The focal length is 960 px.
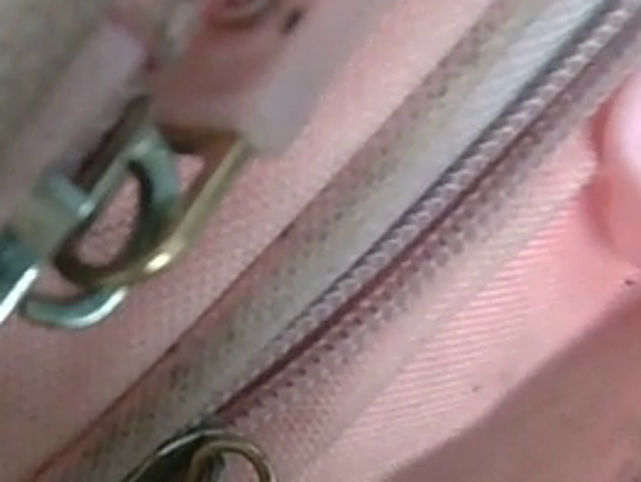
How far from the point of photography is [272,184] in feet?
0.225

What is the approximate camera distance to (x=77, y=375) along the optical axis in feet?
0.220

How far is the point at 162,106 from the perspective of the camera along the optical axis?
0.200 ft

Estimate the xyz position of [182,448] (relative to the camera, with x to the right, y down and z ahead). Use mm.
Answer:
(-11, 16, 73)

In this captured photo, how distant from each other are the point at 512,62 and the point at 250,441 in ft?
0.114

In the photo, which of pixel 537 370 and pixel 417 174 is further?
pixel 537 370

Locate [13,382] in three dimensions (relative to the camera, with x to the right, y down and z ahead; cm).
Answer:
(-2.2, 1.0, 6.5)

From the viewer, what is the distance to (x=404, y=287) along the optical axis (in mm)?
78

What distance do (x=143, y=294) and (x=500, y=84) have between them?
0.031 m

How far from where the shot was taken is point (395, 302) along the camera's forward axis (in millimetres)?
78

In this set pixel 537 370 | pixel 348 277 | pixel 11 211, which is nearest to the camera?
pixel 11 211

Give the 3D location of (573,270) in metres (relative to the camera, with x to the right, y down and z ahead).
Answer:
(0.022, 0.003, 0.092)

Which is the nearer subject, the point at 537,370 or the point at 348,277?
the point at 348,277

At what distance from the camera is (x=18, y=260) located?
58 mm

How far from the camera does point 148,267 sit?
0.209ft

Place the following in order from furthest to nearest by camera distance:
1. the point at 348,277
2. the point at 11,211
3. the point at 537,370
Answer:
the point at 537,370, the point at 348,277, the point at 11,211

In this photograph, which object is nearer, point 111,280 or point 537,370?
point 111,280

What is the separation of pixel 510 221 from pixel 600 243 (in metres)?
0.016

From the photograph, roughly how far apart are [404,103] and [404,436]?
32 millimetres

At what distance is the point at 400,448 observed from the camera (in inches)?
3.48

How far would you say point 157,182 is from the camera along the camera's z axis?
0.062 m

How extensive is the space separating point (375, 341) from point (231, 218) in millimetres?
17

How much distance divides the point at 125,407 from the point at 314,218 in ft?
0.065
